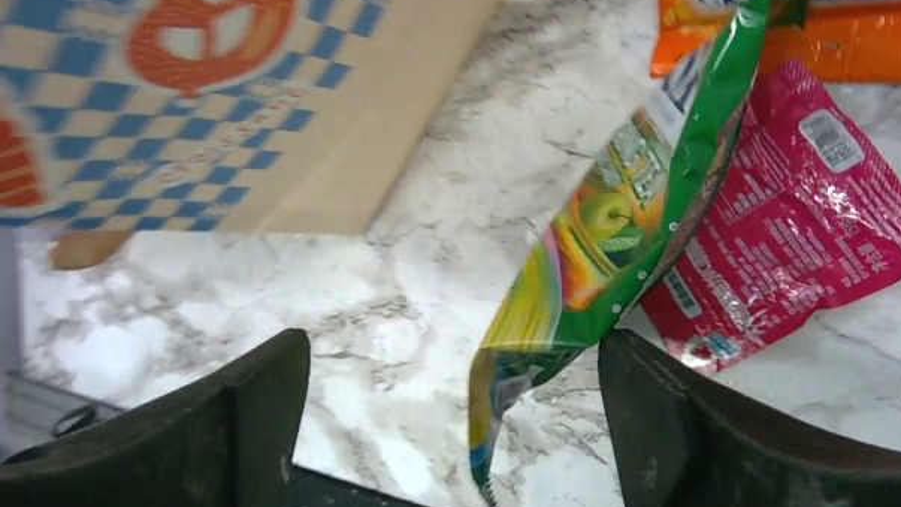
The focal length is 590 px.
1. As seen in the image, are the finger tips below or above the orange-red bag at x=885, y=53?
In the image, the finger tips are below the orange-red bag at x=885, y=53.
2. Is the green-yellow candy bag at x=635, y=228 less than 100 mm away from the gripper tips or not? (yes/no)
Yes
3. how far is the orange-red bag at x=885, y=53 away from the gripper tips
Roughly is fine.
About 18 cm straight-line.
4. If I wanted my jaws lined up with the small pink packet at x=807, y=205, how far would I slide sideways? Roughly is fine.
Estimate: 12 cm right.
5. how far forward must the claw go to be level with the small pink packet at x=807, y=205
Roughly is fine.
That'd be 7 cm.
